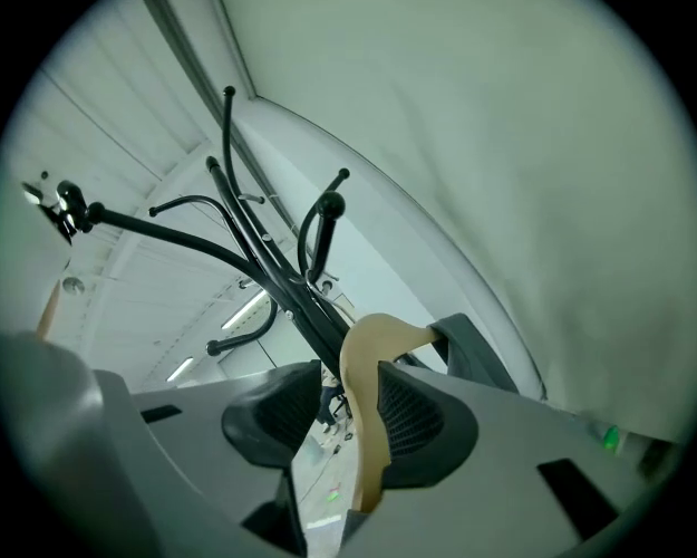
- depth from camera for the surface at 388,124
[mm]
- 306 mm
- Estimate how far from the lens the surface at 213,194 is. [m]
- 1.215 m
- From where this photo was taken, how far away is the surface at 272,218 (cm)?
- 192.2 cm
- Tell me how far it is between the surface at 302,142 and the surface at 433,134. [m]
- 0.469 m
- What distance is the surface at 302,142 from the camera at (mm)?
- 501 mm
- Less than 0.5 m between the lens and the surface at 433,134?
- Yep
